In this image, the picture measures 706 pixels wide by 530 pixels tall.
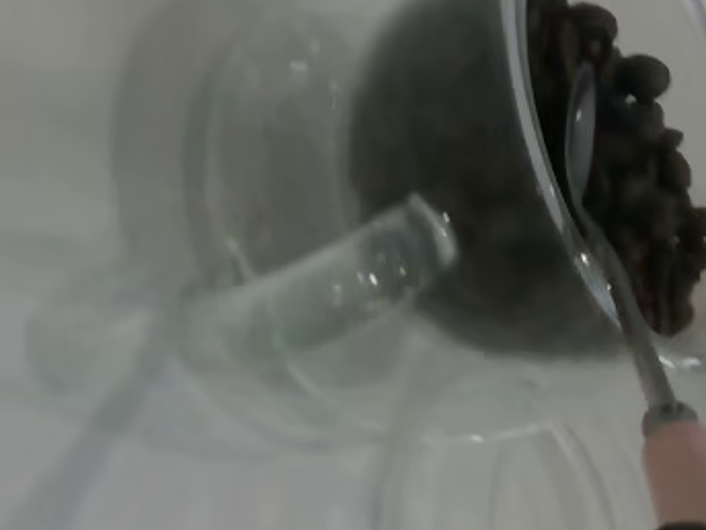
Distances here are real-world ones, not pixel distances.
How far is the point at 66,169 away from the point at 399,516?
0.351ft

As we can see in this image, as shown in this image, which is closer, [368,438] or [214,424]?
[214,424]

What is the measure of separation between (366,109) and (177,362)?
5.9cm

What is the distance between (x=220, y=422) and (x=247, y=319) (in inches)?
0.86

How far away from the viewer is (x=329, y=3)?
0.983ft

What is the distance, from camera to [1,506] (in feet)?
0.654

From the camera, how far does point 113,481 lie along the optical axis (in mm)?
218

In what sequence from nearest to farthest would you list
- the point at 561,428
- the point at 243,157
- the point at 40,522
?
the point at 40,522 → the point at 243,157 → the point at 561,428

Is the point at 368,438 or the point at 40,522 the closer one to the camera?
the point at 40,522

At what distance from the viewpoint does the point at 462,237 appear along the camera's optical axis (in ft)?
0.690

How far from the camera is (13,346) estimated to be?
0.686 ft

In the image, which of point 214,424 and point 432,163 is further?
point 214,424

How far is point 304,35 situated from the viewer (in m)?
0.288

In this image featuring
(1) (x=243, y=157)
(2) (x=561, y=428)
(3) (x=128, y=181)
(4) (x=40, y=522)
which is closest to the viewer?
(4) (x=40, y=522)

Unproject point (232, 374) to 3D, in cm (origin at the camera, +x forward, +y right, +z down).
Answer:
(24.6, -2.4, 2.2)

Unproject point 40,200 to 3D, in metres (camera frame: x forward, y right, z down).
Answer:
(0.221, -0.055, -0.011)

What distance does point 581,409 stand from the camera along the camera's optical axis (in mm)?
344

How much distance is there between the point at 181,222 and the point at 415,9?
0.063 metres

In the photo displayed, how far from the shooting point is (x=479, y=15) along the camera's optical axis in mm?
203

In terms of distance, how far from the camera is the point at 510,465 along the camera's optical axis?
312 mm

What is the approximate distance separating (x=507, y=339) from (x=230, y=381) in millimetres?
57

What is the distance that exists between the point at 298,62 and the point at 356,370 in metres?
0.070

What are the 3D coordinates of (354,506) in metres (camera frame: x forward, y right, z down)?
(0.265, 0.000, 0.051)
